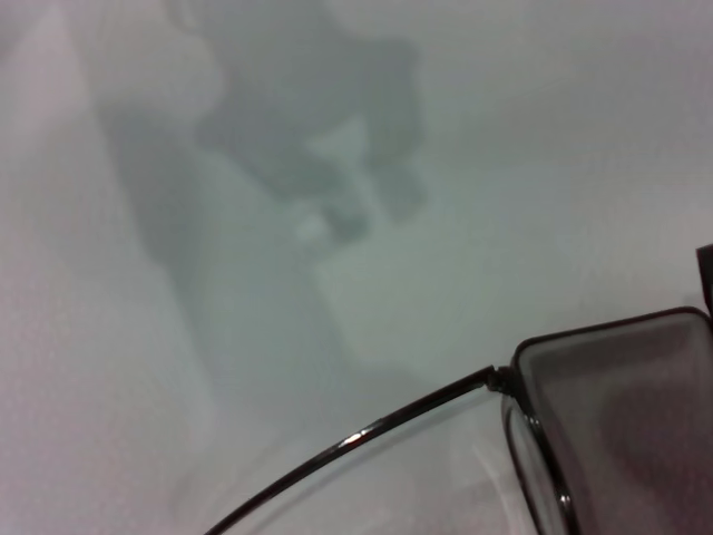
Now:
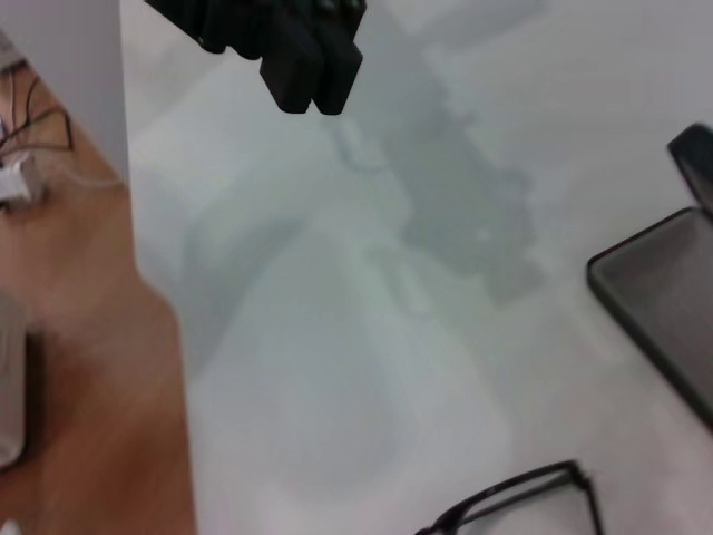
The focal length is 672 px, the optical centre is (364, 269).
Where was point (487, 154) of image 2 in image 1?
[449, 134]
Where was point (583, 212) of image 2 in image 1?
[546, 277]
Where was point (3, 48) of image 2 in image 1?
out of view
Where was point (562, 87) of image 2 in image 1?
[588, 64]
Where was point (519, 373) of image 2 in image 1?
[374, 496]
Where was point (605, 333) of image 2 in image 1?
[509, 478]
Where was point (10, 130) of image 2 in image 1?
out of view
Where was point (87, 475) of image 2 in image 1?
out of view
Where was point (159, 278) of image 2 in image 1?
out of view
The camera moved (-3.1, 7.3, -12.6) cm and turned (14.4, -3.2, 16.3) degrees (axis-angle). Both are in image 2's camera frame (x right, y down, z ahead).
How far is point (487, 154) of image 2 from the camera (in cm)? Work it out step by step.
In image 1: (449, 134)
Lens distortion: small
With the camera's turn undone = (449, 134) rotated by (-14.4, 3.2, -16.3) degrees = (468, 279)
Shift in y = 279 − 154 = 125 px
Pixels from centre = 279 − 269 = 10 px
Depth = (focal length × move down − pixels from centre × move ahead) ÷ shift = (672 × 7.3 − 10 × (-12.6)) ÷ 125 = (4905.6 − (-126)) ÷ 125 = 5031.6 ÷ 125 = 40.3 cm
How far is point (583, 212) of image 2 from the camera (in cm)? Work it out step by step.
In image 1: (546, 277)
Lens distortion: small
With the camera's turn undone = (546, 277) rotated by (-14.4, 3.2, -16.3) degrees = (611, 389)
Shift in y = 389 − 212 = 177 px
Pixels from centre = 389 − 269 = 120 px
Depth = (focal length × move down − pixels from centre × move ahead) ÷ shift = (672 × 7.3 − 120 × (-12.6)) ÷ 177 = (4905.6 − (-1512)) ÷ 177 = 6417.6 ÷ 177 = 36.3 cm
